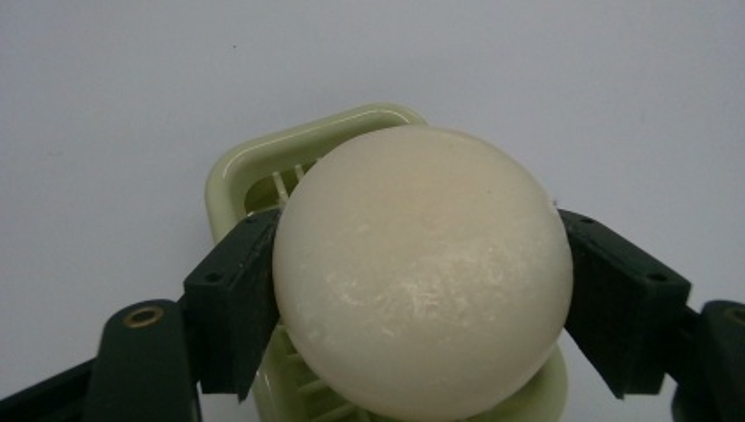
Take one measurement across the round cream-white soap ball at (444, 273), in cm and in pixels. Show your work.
True size ≈ 6.0 cm
Endpoints: (274, 273), (571, 273)
Size in pixels = 571 - 274 = 297 px
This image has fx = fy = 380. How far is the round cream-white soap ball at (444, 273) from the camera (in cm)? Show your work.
Depth = focal length * true size / size in pixels = 380 * 6.0 / 297 = 7.7 cm
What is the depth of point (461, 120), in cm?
18.4
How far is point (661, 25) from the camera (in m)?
0.22
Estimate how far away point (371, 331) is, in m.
0.07
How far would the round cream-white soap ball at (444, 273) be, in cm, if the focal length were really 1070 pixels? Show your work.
Depth = focal length * true size / size in pixels = 1070 * 6.0 / 297 = 21.6 cm
